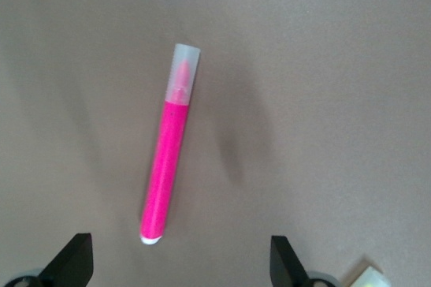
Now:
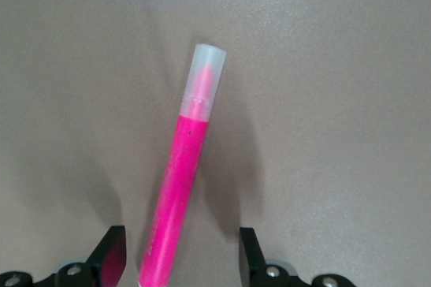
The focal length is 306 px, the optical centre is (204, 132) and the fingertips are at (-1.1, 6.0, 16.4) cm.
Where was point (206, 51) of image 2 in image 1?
[183, 49]
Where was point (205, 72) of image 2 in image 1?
[183, 66]
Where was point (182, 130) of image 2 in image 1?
[167, 112]
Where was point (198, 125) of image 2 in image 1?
[178, 108]
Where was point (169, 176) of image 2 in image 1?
[158, 148]
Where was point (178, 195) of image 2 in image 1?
[166, 164]
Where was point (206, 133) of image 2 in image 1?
[186, 114]
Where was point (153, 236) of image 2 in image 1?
[148, 196]
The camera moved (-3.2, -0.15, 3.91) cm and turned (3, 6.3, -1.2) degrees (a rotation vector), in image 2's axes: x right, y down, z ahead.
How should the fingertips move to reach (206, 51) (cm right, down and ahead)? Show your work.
Match in image 1: (183, 49)
Lens distortion: small
With the camera's turn undone = (183, 49) rotated by (-3, -6.3, 1.2) degrees = (151, 64)
Disparity in x = 151 − 206 = -55 px
Pixels from centre = 151 − 204 = -53 px
Depth = (focal length × move right − pixels from centre × move ahead) / disparity = (306 × (-3.2) − (-53) × 3.91) / (-55) = (-979.2 − (-207.23)) / (-55) = -771.97 / (-55) = 14.0 cm
Right of the camera = (x − centre x) × depth / focal length = (206 − 204) × 14.0 / 306 = 0.1 cm
Down from the camera = (y − centre y) × depth / focal length = (51 − 132) × 14.0 / 306 = -3.7 cm
Offset = (right, down, depth) − fingertips = (0.1, -3.7, 14.0) − (-1.1, 6.0, 16.4) = (1.2, -9.7, -2.4) cm
Is that point where the fingertips would close? no
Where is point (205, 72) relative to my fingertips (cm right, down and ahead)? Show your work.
Match in image 1: (183, 66)
Lens distortion: small
With the camera's turn undone = (183, 66) rotated by (-3, -6.3, 1.2) degrees = (150, 81)
Disparity in x = 150 − 205 = -55 px
Pixels from centre = 150 − 204 = -54 px
Depth = (focal length × move right − pixels from centre × move ahead) / disparity = (306 × (-3.2) − (-54) × 3.91) / (-55) = (-979.2 − (-211.14)) / (-55) = -768.06 / (-55) = 14.0 cm
Right of the camera = (x − centre x) × depth / focal length = (205 − 204) × 14.0 / 306 = 0.0 cm
Down from the camera = (y − centre y) × depth / focal length = (72 − 132) × 14.0 / 306 = -2.7 cm
Offset = (right, down, depth) − fingertips = (0.0, -2.7, 14.0) − (-1.1, 6.0, 16.4) = (1.1, -8.7, -2.4) cm
Is that point where the fingertips would close? no
